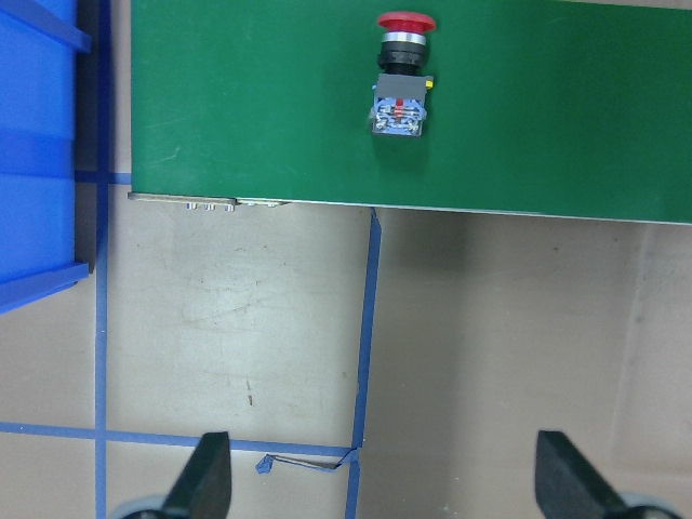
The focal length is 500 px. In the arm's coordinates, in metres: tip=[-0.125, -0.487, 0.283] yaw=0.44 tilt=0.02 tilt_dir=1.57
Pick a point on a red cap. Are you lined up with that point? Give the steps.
Red cap: pixel (397, 21)
Where the gripper would land: (362, 294)
Error right in the picture ≈ 0.025 m
Error up in the picture ≈ 0.201 m
Picture right, in the arm's axes = (cos(yaw), sin(yaw)) = (cos(0.44), sin(0.44)) = (0.905, 0.426)
Picture up, in the arm's axes = (-sin(yaw), cos(yaw)) = (-0.426, 0.905)
Move = error right * picture right + error up * picture up = 0.025 * (0.905, 0.426) + 0.201 * (-0.426, 0.905) = (-0.063, 0.193) m
New position = tip + move = (-0.125, -0.487) + (-0.063, 0.193) = (-0.188, -0.294) m
Distance to move = sqrt((-0.063)^2 + 0.193^2) = 0.203 m
Lined up (within 0.02 m)? 0.203 >= 0.02, so no
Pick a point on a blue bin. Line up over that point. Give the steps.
Blue bin: pixel (41, 40)
Where the gripper would land: (362, 294)
Error right in the picture ≈ -0.230 m
Error up in the picture ≈ 0.203 m
Picture right, in the arm's axes = (cos(yaw), sin(yaw)) = (cos(0.44), sin(0.44)) = (0.905, 0.426)
Picture up, in the arm's axes = (-sin(yaw), cos(yaw)) = (-0.426, 0.905)
Move = error right * picture right + error up * picture up = -0.230 * (0.905, 0.426) + 0.203 * (-0.426, 0.905) = (-0.295, 0.086) m
New position = tip + move = (-0.125, -0.487) + (-0.295, 0.086) = (-0.420, -0.401) m
Distance to move = sqrt((-0.295)^2 + 0.086^2) = 0.307 m
Already lined up (within 0.02 m)? 0.307 >= 0.02, so no
